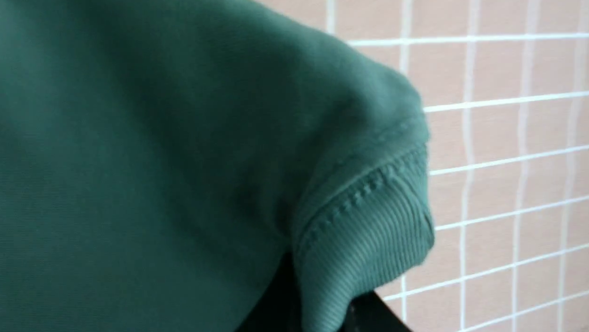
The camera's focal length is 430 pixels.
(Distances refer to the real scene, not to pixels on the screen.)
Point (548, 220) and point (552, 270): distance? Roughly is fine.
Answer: It's about 4 centimetres.
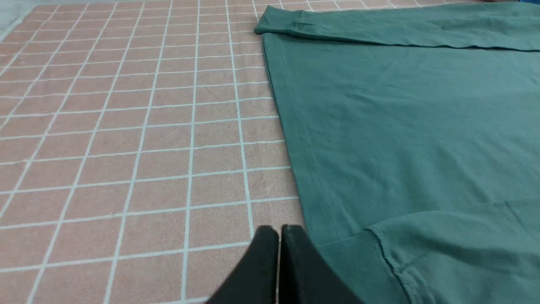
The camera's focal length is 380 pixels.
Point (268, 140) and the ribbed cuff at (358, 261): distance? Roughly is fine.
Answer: It's about 15 centimetres.
